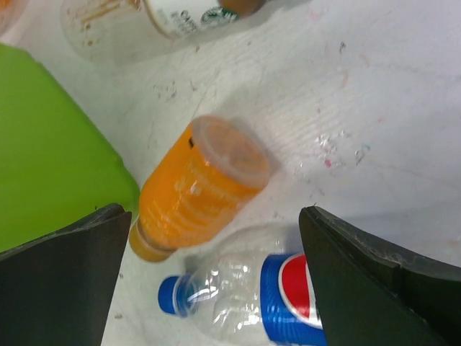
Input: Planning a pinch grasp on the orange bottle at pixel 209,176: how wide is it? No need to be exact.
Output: 0.06m
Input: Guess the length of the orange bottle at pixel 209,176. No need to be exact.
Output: 0.12m
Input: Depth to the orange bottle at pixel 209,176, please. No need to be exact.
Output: 0.18m
